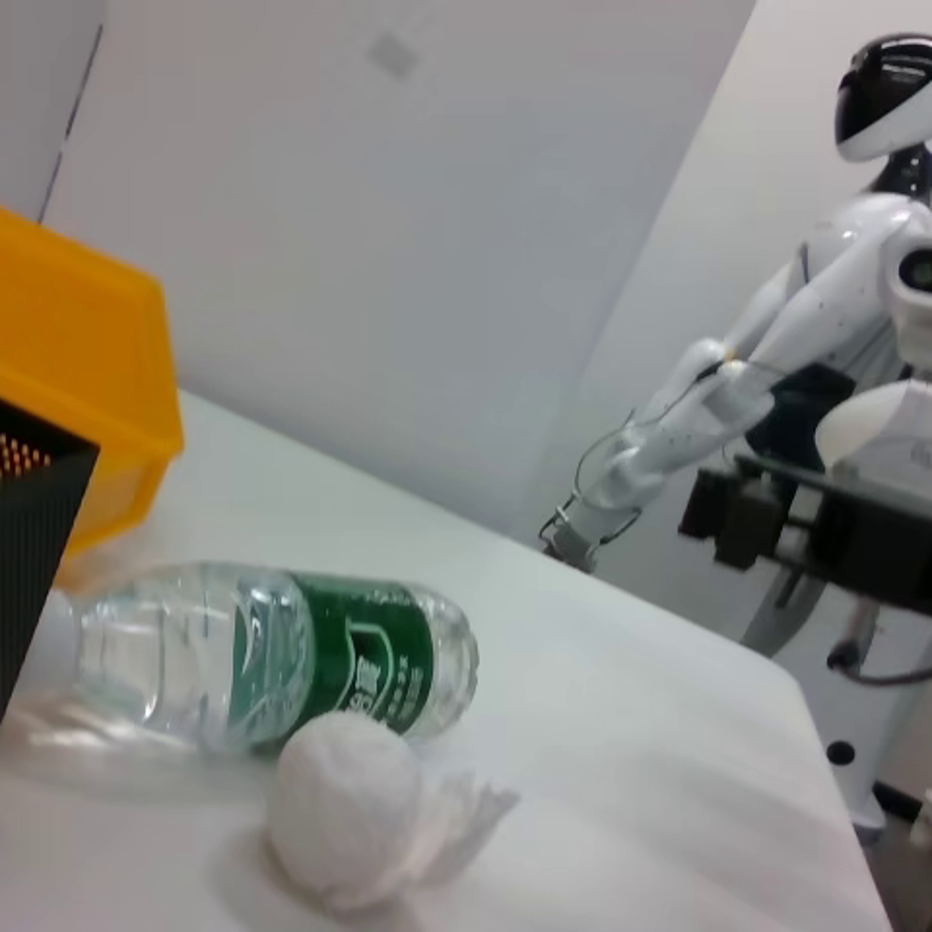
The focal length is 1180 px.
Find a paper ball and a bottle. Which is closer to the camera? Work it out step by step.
Paper ball: at (350, 804), depth ≈ 32.9 cm
Bottle: at (284, 651), depth ≈ 38.3 cm
Comparison: 32.9 < 38.3
Closer to the camera: paper ball
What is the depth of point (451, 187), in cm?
81.5
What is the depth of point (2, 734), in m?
0.363
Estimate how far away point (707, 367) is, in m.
2.020
